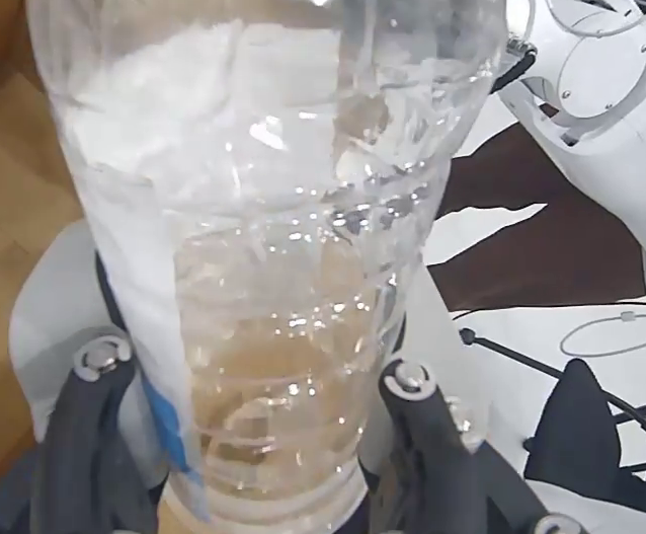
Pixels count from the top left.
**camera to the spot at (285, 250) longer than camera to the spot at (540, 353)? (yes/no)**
no

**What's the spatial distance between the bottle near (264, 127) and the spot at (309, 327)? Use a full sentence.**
The distance of the bottle near (264, 127) from the spot at (309, 327) is about 34 mm.

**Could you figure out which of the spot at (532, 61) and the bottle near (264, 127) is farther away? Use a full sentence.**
Given the spot at (532, 61) and the bottle near (264, 127), the farther one from the lens is the spot at (532, 61).

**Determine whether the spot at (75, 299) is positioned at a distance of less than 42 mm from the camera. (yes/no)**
no

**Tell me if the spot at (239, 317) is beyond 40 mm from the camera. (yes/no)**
yes

